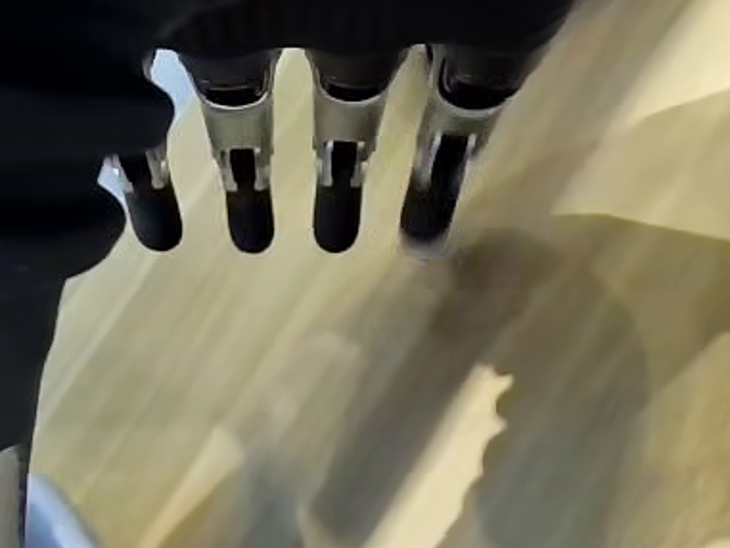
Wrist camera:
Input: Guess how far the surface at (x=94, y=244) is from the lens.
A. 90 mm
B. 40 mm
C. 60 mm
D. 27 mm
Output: C. 60 mm
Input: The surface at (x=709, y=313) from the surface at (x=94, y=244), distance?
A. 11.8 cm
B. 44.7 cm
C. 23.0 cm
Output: A. 11.8 cm
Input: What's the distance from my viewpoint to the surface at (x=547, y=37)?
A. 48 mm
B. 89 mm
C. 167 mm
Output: B. 89 mm
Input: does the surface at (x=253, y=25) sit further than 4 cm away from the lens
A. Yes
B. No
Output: A. Yes
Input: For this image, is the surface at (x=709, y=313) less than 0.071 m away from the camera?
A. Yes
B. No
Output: B. No
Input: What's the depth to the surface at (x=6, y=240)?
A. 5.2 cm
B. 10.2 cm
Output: A. 5.2 cm
